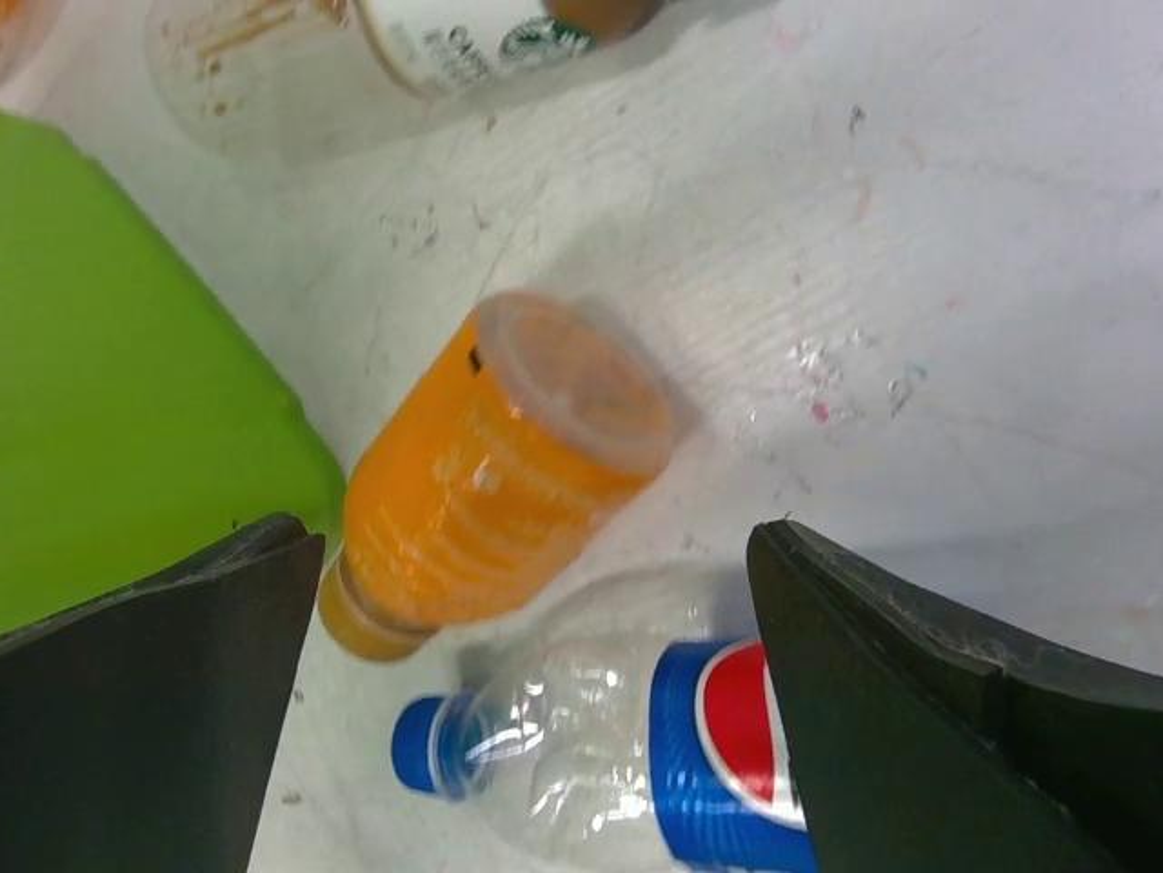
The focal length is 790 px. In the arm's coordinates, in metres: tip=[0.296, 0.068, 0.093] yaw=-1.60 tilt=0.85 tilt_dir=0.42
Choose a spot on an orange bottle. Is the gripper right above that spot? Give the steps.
Orange bottle: at (522, 444)
Spot straight below the gripper: (605, 496)
Error right in the image ≈ -0.014 m
Error up in the image ≈ 0.013 m
Image right, in the arm's axes = (cos(yaw), sin(yaw)) = (cos(-1.60), sin(-1.60)) = (-0.029, -1.000)
Image up, in the arm's axes = (-sin(yaw), cos(yaw)) = (1.000, -0.029)
Move = error right × image right + error up × image up = -0.014 × (-0.029, -1.000) + 0.013 × (1.000, -0.029) = (0.013, 0.014) m
Target = tip + move = (0.296, 0.068) + (0.013, 0.014) = (0.309, 0.082) m
Distance to move = √(0.013² + 0.014²) = 0.019 m
Lined up (within 0.02 m)? 0.019 < 0.02, so yes
